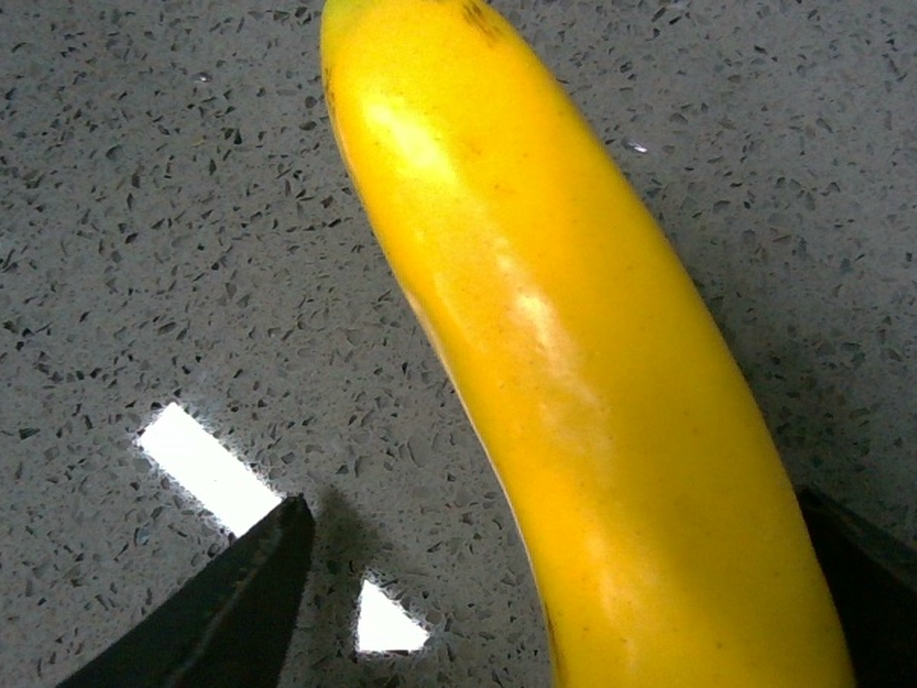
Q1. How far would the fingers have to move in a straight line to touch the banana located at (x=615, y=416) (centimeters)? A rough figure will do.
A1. 3 centimeters.

